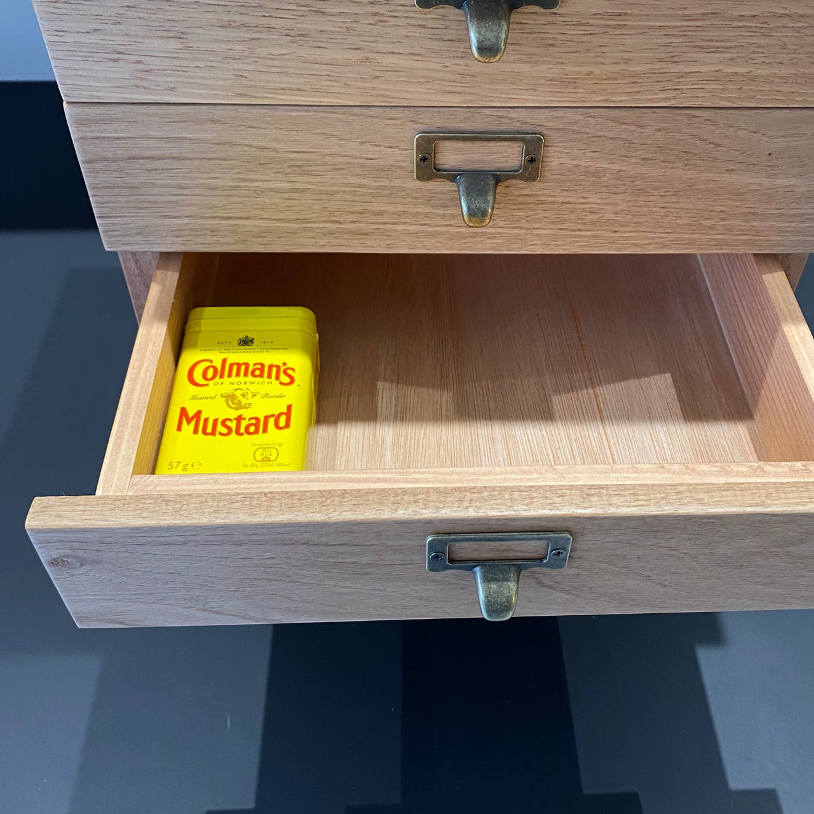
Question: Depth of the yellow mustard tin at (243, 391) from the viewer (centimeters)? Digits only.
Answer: 64.3

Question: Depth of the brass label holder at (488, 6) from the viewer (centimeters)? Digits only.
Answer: 54.6

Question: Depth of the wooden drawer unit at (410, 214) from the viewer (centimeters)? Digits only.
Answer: 61.0

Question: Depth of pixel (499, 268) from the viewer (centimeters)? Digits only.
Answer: 78.9

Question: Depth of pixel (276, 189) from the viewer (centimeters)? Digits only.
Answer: 60.1

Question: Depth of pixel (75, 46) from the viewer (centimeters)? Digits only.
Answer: 55.9

